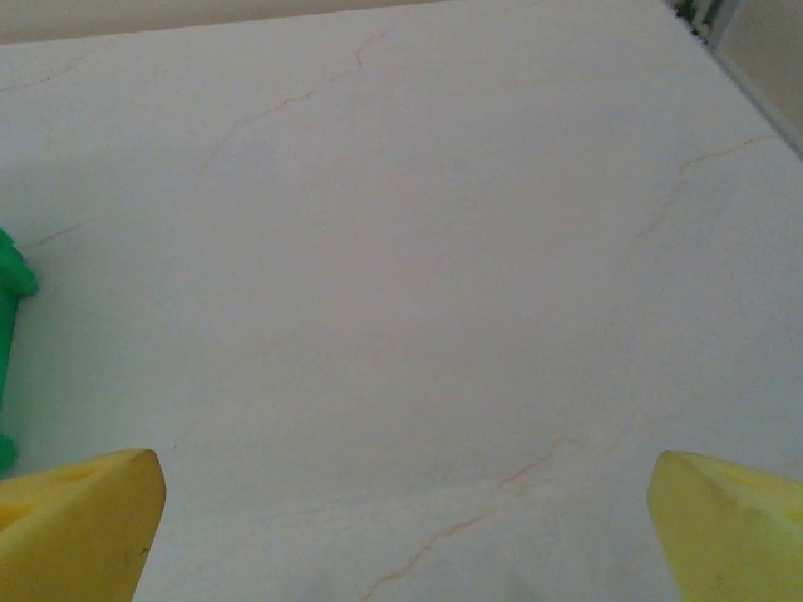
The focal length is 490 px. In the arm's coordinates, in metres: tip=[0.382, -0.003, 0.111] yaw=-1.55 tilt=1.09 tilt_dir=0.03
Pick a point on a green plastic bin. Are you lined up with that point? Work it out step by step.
Green plastic bin: pixel (18, 281)
Spot straight below the gripper: (413, 556)
Error right in the image ≈ -0.187 m
Error up in the image ≈ 0.115 m
Image right, in the arm's axes = (cos(yaw), sin(yaw)) = (cos(-1.55), sin(-1.55)) = (0.021, -1.000)
Image up, in the arm's axes = (-sin(yaw), cos(yaw)) = (1.000, 0.021)
Move = error right · image right + error up · image up = -0.187 · (0.021, -1.000) + 0.115 · (1.000, 0.021) = (0.111, 0.189) m
New position = tip + move = (0.382, -0.003) + (0.111, 0.189) = (0.493, 0.186) m
Distance to move = √(0.111² + 0.189²) = 0.219 m
Lined up (within 0.02 m)? 0.219 ≥ 0.02, so no
